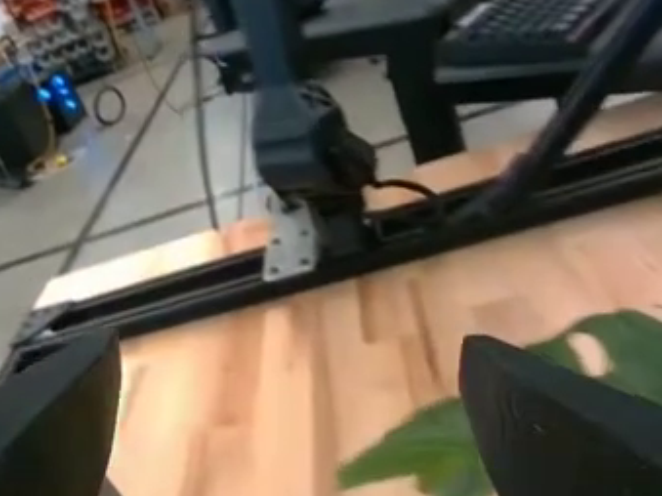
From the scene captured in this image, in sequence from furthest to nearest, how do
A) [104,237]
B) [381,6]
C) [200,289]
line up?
[104,237] > [381,6] > [200,289]

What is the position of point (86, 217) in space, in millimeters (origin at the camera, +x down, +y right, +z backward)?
(-159, -1283, -3175)

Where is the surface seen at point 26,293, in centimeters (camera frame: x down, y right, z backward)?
(20.9, -138.2, -270.0)

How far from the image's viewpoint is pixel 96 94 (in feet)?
16.461

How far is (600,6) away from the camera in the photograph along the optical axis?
71.2 cm

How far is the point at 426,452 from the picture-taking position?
16.9 cm

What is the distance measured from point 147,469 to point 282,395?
11.8cm

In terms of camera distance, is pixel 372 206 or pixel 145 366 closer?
pixel 145 366

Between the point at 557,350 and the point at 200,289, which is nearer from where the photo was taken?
the point at 557,350

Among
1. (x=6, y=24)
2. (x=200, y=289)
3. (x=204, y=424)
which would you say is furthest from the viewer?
(x=6, y=24)

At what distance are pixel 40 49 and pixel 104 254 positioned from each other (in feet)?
8.847

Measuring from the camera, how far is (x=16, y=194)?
384.4cm

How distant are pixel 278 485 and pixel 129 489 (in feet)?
0.395

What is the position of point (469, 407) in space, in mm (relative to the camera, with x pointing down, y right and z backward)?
(26, 22, -108)

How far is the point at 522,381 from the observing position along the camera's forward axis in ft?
0.301

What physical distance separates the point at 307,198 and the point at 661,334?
433mm

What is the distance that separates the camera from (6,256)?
3092mm

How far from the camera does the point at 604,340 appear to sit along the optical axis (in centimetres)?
17.7

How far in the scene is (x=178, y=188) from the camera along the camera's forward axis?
313.1 centimetres

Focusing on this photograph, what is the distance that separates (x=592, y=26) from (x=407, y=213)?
0.934ft

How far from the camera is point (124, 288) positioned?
681 millimetres

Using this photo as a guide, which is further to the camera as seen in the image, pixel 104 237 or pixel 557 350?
pixel 104 237

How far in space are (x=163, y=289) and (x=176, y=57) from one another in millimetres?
4854
